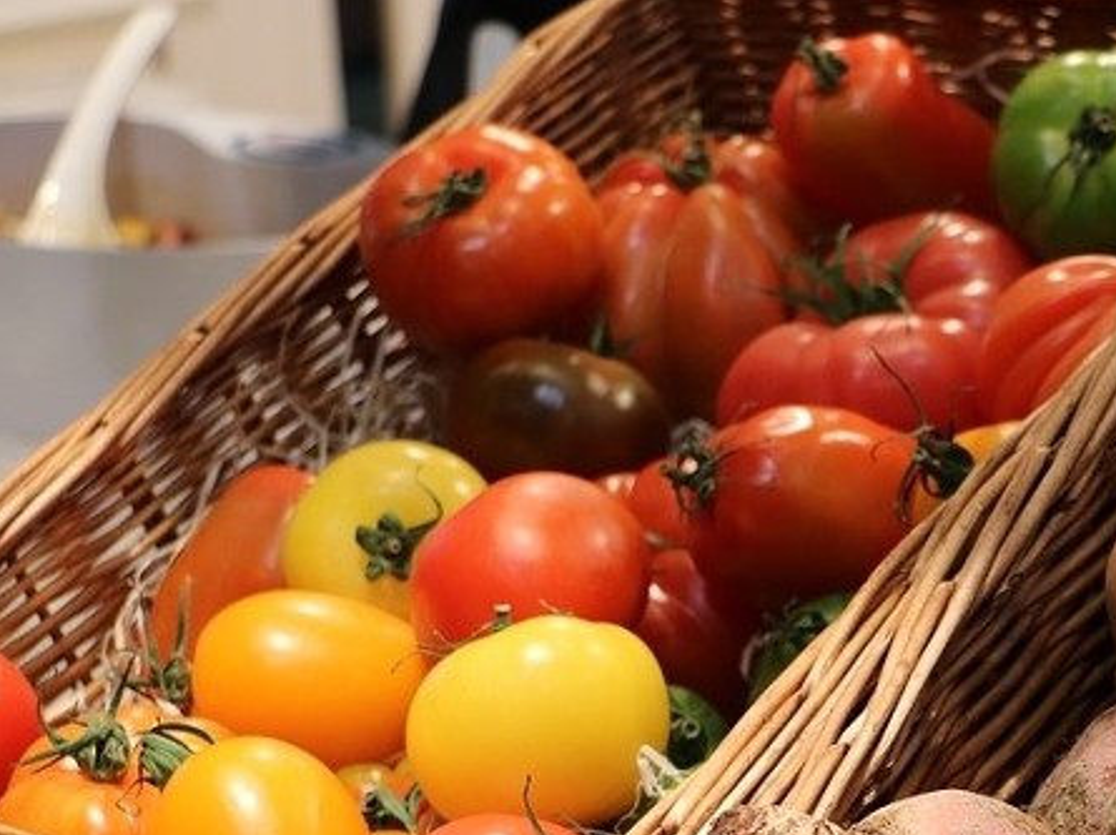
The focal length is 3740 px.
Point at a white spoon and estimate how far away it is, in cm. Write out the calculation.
Position in the image: (94, 139)
Edges: (51, 244), (151, 3)
Size in the image = sqrt((151 - 51)^2 + (244 - 3)^2) = 261 px
True size: about 9.9 cm
Distance from the camera = focal length * true size / size in the image = 3740 * 9.9 / 261 = 141.9 cm
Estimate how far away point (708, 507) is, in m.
1.02
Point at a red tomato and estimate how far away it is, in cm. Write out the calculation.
Position in the image: (690, 277)
Edges: (678, 417), (698, 164)
Size in the image = sqrt((698 - 678)^2 + (417 - 164)^2) = 254 px
True size: about 7.9 cm
Distance from the camera = focal length * true size / size in the image = 3740 * 7.9 / 254 = 116.3 cm
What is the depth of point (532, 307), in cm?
114.4
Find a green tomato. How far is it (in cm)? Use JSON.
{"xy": [1114, 149], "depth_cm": 112.1}
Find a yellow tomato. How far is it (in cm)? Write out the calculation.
Position in the image: (540, 720)
Edges: (410, 750), (668, 693)
Size in the image = sqrt((668 - 410)^2 + (750 - 693)^2) = 264 px
True size: about 6.9 cm
Distance from the camera = focal length * true size / size in the image = 3740 * 6.9 / 264 = 97.8 cm
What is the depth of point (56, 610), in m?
1.07
